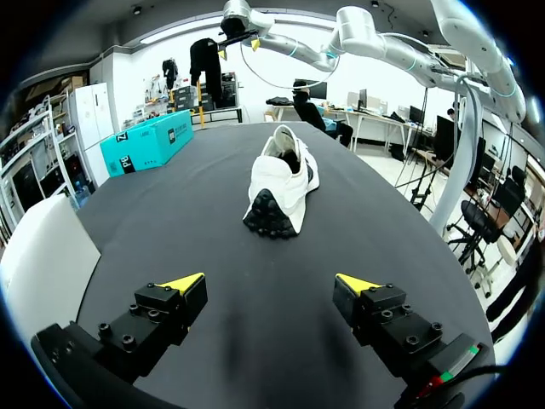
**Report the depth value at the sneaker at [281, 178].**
22.4 centimeters

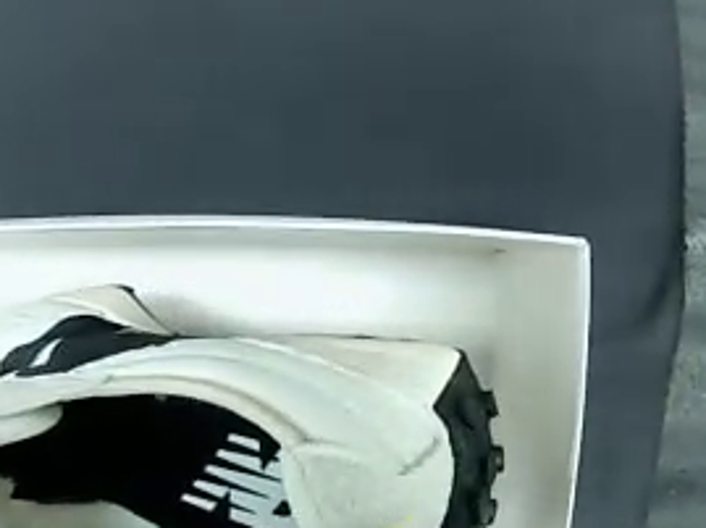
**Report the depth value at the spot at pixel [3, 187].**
33.2 centimeters

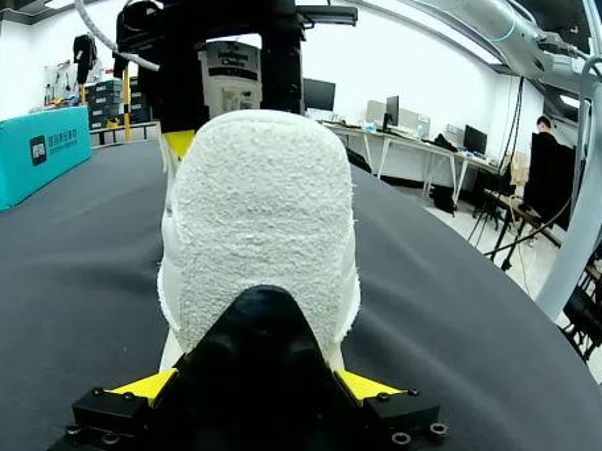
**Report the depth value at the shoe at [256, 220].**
7.5 centimeters

